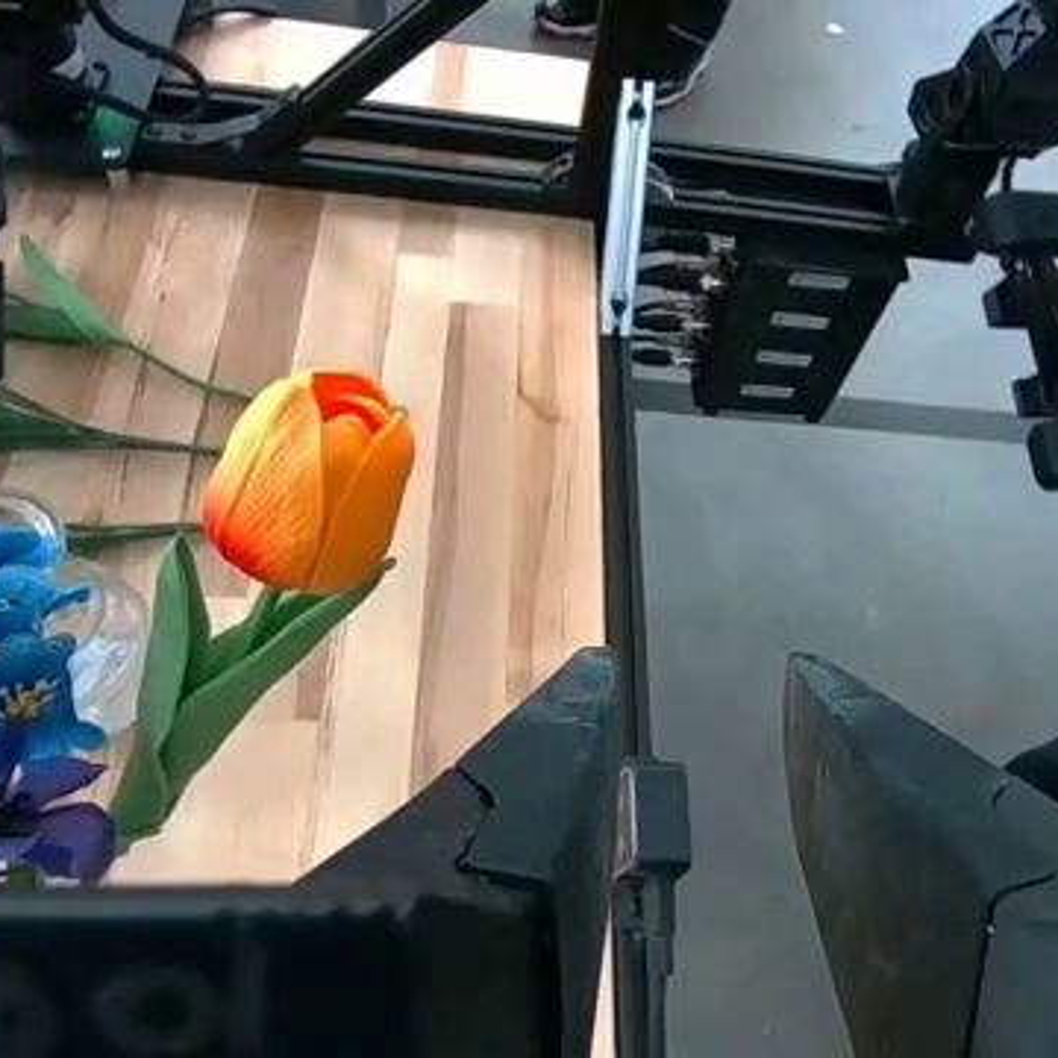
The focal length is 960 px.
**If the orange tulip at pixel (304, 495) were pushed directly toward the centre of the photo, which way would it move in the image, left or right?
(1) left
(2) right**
(2)

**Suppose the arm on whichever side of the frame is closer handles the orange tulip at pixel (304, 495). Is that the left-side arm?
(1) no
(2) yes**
(2)

